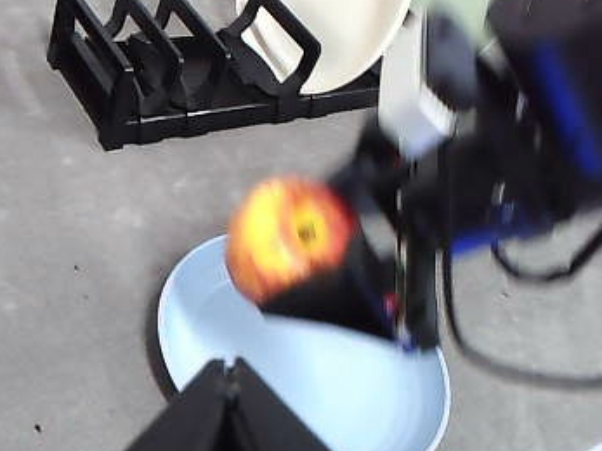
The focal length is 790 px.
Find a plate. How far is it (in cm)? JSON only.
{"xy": [373, 398], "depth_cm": 51.4}
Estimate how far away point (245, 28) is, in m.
0.720
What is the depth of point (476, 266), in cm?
64.6
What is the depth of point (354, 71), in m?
0.662
